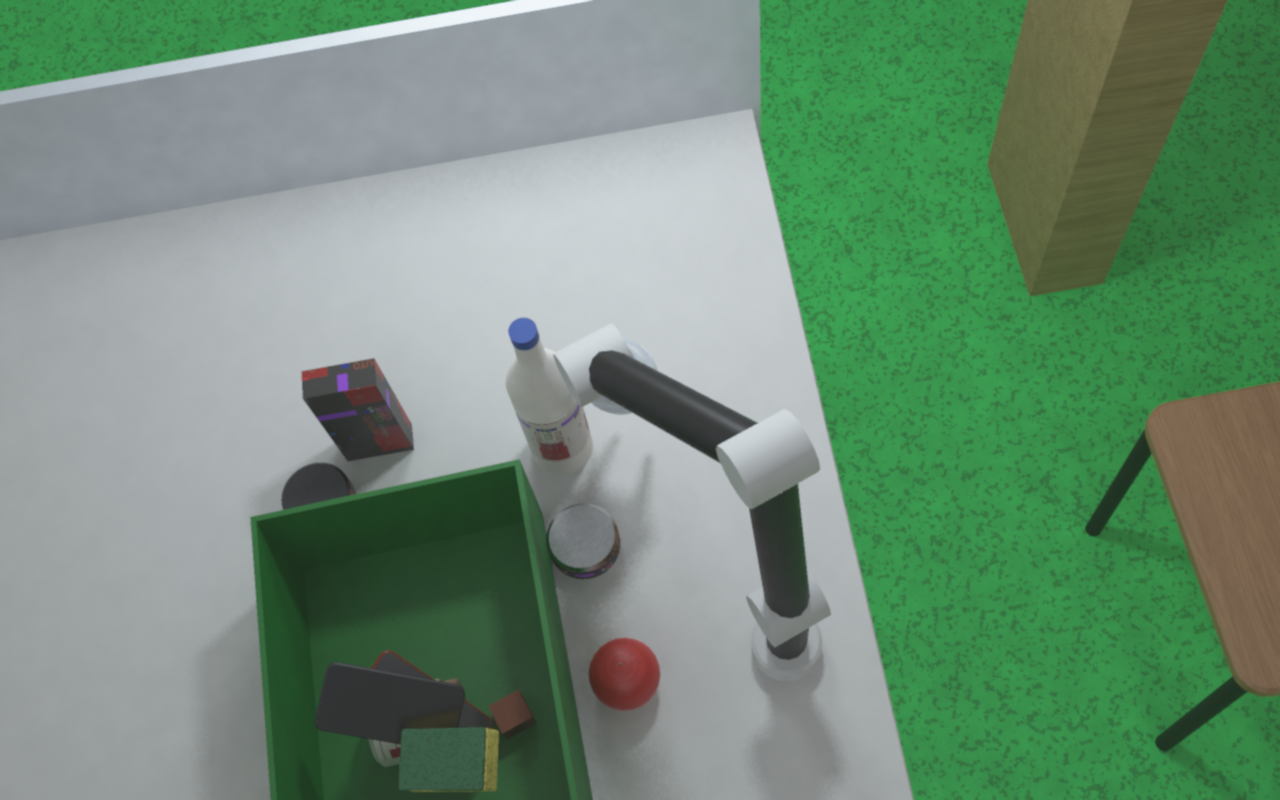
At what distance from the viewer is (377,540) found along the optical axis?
62.46 inches

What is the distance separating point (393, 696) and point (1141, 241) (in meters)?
1.850

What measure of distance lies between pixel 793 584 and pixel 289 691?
1.860 feet

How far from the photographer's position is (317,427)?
1707 mm

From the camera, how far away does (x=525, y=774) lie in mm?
1496

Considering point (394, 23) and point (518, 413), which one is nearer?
point (518, 413)

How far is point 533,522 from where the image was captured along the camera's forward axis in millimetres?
1480

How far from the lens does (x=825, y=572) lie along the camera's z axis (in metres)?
1.569

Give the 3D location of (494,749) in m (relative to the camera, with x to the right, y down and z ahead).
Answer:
(-0.147, 0.352, 1.366)

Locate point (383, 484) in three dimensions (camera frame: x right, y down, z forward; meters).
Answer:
(-0.315, 0.104, 1.665)

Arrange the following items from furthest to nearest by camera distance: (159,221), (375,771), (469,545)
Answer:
(159,221), (469,545), (375,771)

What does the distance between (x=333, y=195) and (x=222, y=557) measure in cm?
52.6

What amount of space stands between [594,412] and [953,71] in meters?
1.543

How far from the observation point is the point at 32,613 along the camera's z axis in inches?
64.23

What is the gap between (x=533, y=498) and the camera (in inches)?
60.84

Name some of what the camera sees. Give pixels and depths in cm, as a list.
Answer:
- box [358,409]: 156.3 cm
- can [583,541]: 157.4 cm

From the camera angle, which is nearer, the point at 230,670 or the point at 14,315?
the point at 230,670

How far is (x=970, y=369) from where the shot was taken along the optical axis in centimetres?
255.2
